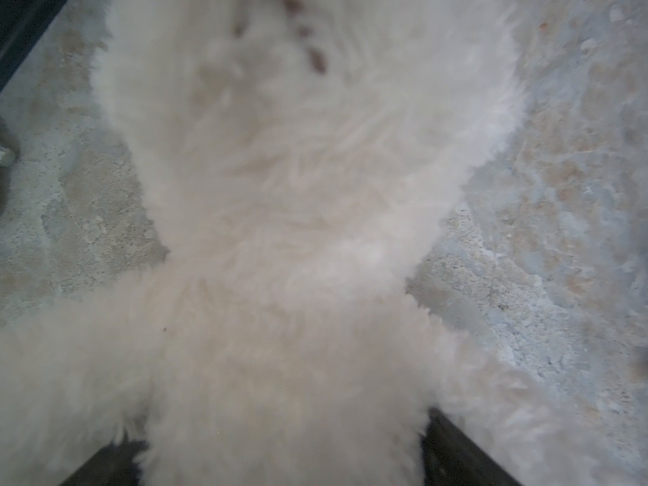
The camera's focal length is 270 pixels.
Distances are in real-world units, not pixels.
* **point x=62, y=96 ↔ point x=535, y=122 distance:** 23.4cm
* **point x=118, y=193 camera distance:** 13.0cm
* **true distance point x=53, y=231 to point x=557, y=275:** 25.7cm
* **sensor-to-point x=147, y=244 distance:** 13.1cm
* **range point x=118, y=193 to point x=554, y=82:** 21.7cm
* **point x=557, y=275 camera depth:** 14.6cm
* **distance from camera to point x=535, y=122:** 14.5cm
